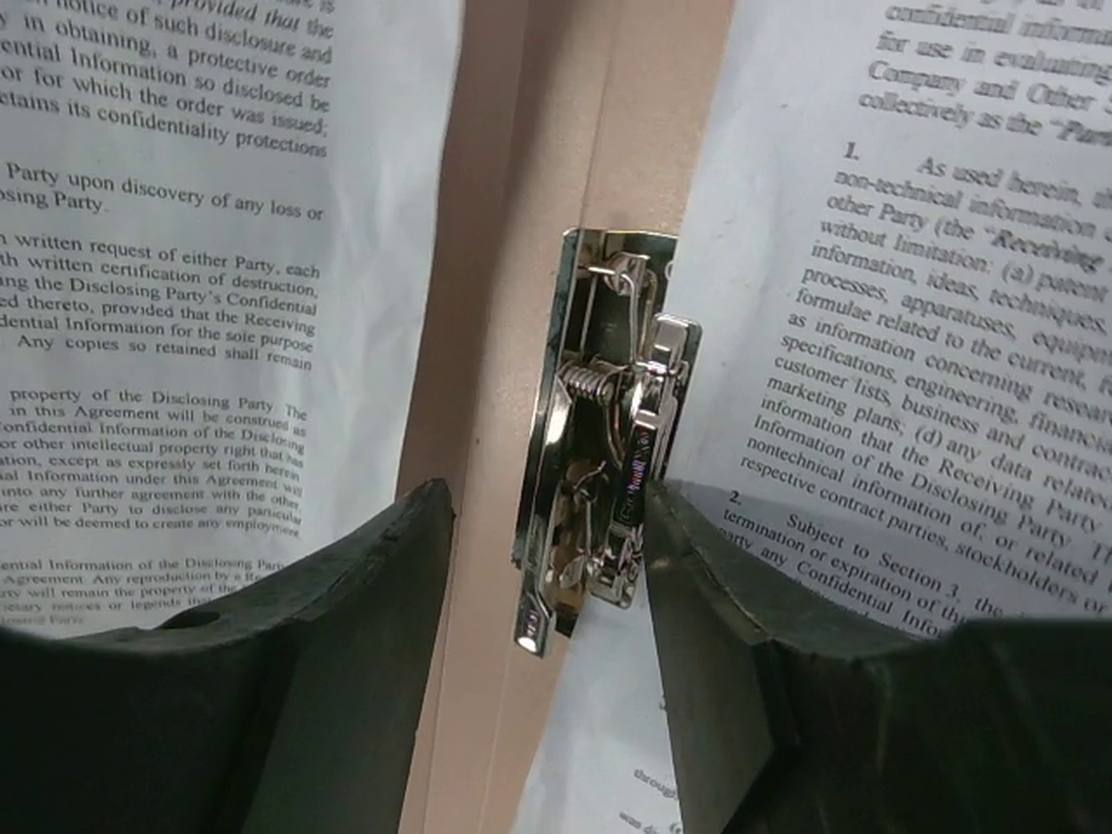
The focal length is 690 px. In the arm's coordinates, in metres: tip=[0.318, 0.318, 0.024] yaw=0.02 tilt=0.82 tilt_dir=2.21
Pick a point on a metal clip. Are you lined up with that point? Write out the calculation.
Metal clip: pixel (600, 469)
Going straight down, the gripper lands at: (562, 489)
Error right in the picture: about 0.007 m
Error up in the picture: about 0.005 m
Picture right, in the arm's axes = (cos(yaw), sin(yaw)) = (cos(0.02), sin(0.02)) = (1.000, 0.020)
Picture up, in the arm's axes = (-sin(yaw), cos(yaw)) = (-0.020, 1.000)
Move = error right * picture right + error up * picture up = 0.007 * (1.000, 0.020) + 0.005 * (-0.020, 1.000) = (0.007, 0.005) m
Target = tip + move = (0.318, 0.318) + (0.007, 0.005) = (0.325, 0.323) m
Length of the move = sqrt(0.007^2 + 0.005^2) = 0.009 m
Lined up (within 0.02 m)? 0.009 < 0.02, so yes
